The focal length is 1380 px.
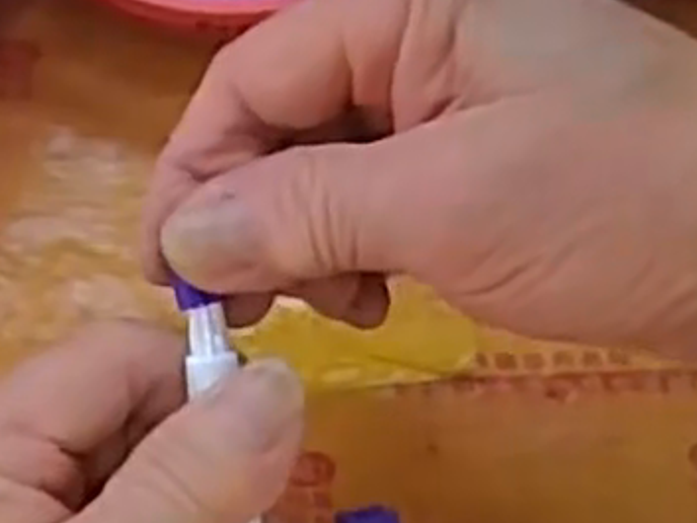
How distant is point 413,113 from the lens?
24.6 centimetres

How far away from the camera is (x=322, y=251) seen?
0.25m

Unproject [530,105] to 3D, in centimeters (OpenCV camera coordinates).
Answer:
(2.9, -2.5, 22.5)

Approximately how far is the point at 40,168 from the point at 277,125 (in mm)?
133

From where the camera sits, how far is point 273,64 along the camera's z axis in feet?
0.83

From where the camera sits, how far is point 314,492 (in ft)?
1.14

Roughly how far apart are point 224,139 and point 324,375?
11.5 centimetres

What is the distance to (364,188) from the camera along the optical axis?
9.35 inches

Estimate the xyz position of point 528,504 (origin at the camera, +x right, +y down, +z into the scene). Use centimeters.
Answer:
(4.4, 6.0, 35.6)

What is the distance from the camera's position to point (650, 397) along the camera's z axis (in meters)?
0.37

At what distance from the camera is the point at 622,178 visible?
22.4cm

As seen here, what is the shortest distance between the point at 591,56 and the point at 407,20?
3.2 centimetres

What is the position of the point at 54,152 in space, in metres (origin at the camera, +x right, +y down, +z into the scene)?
(-0.081, -0.030, 0.372)

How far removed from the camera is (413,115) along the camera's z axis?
246mm

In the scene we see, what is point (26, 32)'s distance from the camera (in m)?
0.39
